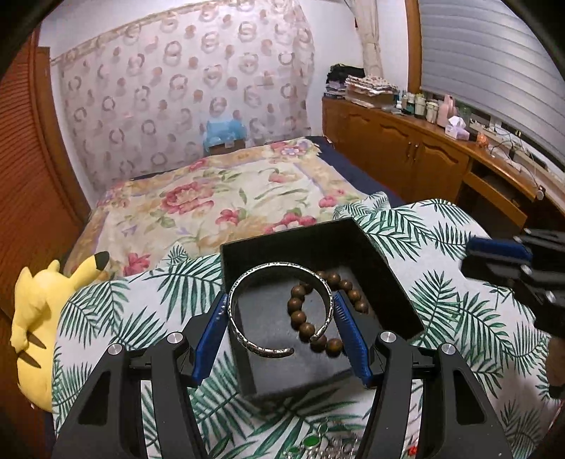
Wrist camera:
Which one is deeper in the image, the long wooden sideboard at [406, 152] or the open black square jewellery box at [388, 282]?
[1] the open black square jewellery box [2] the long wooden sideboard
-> 2
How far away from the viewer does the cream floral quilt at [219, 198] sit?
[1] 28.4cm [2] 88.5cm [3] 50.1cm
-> 2
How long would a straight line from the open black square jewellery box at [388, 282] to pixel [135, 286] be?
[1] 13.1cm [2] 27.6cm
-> 2
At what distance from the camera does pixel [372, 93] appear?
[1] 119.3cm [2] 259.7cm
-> 1
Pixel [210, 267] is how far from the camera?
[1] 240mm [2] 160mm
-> 1
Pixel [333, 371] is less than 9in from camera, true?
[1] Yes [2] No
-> 1
